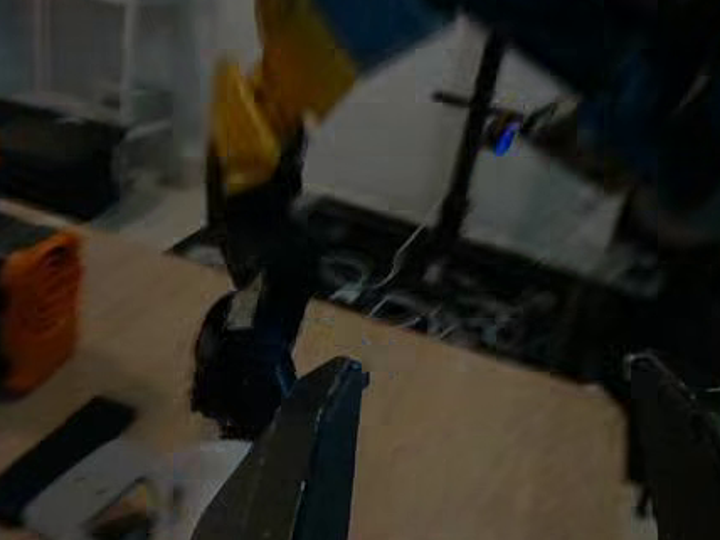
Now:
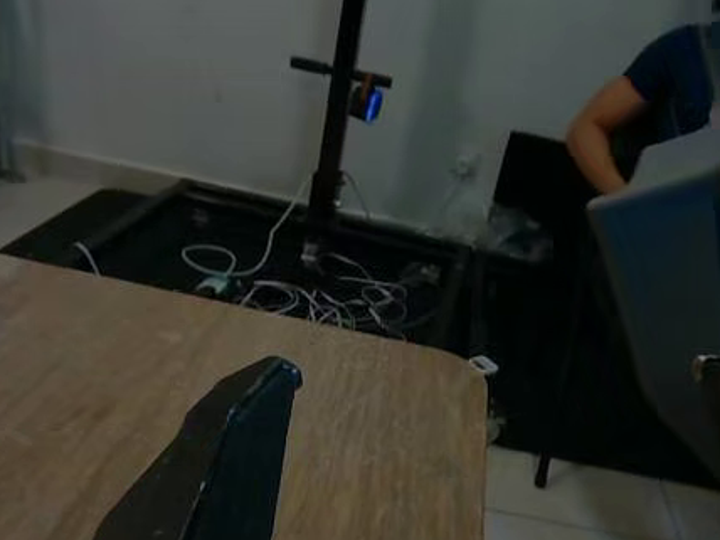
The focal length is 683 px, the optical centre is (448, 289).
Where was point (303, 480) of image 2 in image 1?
[509, 481]
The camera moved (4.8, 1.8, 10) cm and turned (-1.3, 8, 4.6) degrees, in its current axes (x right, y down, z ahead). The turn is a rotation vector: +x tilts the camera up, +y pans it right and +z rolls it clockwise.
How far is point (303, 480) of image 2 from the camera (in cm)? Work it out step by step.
Match in image 1: (509, 481)
Lens distortion: small
Without the rotation = (509, 481) rotated by (1.3, -8, -4.6) degrees = (428, 462)
Disparity in x = 428 - 303 = 125 px
Pixels from centre = 428 - 448 = -20 px
Depth = (focal length × move right - pixels from centre × move ahead) / disparity = (683 × 4.8 - (-20) × 10) / 125 = (3278.4 - (-200)) / 125 = 3478.4 / 125 = 27.8 cm
